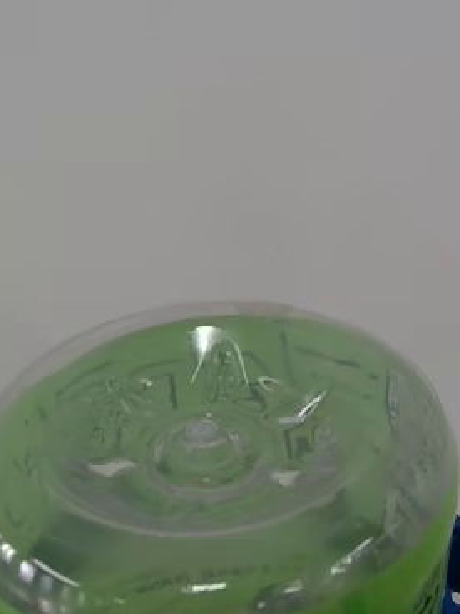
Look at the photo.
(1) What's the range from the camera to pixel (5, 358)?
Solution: 33 centimeters
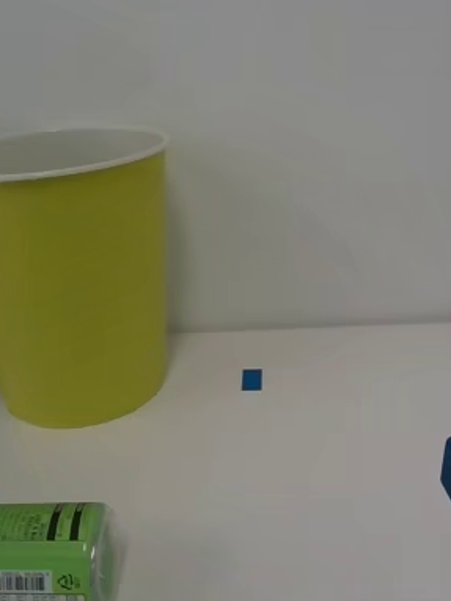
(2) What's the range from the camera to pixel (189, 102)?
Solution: 60 centimeters
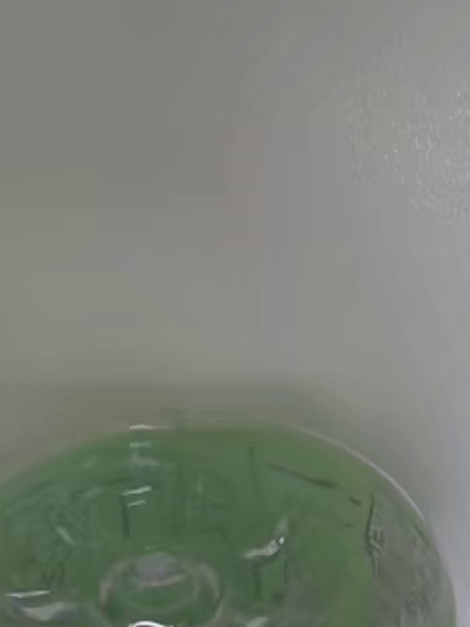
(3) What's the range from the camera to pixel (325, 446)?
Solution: 11 centimeters
